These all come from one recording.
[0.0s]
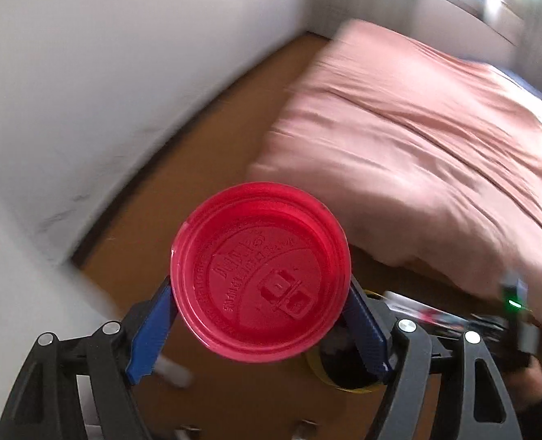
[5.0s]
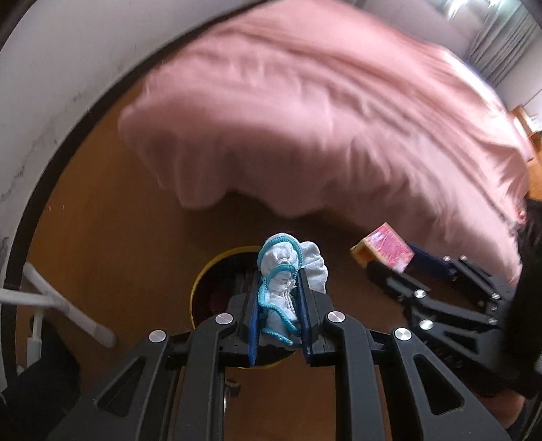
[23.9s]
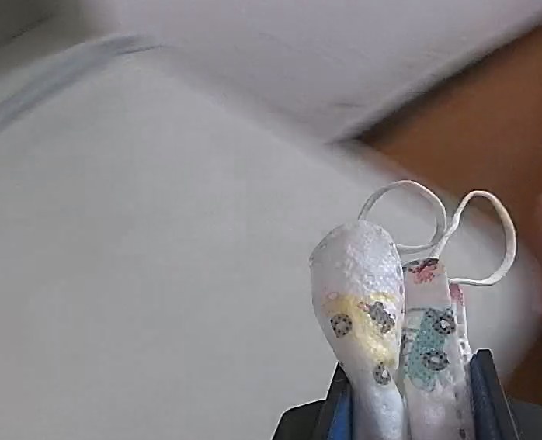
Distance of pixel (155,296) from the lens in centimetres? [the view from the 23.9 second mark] Looking through the camera, pixel (155,296) is about 22.2 cm away.
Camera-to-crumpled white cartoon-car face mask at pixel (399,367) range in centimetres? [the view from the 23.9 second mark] Judging by eye, the crumpled white cartoon-car face mask at pixel (399,367) is 10.6 cm from the camera.
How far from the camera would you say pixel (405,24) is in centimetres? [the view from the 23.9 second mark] The distance between the camera and pixel (405,24) comes out to 107.4 cm.
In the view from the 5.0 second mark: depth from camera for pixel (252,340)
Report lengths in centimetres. Judging by eye, pixel (252,340) is 7.3 cm from the camera.
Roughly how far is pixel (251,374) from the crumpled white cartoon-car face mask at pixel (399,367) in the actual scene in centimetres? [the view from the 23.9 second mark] From pixel (251,374) to the crumpled white cartoon-car face mask at pixel (399,367) it is 9.6 cm.
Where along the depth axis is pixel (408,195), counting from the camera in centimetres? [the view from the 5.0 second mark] The depth of pixel (408,195) is 34.0 cm.
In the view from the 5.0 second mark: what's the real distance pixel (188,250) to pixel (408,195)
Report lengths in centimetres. The vector from pixel (188,250) to pixel (408,195) has a length of 59.4 cm.
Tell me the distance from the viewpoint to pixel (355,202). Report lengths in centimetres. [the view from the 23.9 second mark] The z-distance from the camera to pixel (355,202) is 24.5 cm.
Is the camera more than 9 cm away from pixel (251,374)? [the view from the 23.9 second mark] yes
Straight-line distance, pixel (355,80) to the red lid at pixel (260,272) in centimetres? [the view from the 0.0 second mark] A string stretched from pixel (355,80) to the red lid at pixel (260,272) would measure 85.7 cm.
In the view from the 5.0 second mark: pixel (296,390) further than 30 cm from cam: yes
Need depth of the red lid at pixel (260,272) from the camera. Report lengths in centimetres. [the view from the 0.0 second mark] The distance between the camera and the red lid at pixel (260,272) comes out to 11.5 cm.
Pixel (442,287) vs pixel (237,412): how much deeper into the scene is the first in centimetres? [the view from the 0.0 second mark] The extra depth of pixel (442,287) over pixel (237,412) is 25.2 cm.
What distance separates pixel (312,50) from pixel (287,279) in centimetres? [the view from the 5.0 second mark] The estimated distance from pixel (287,279) to pixel (312,50) is 61.2 cm.
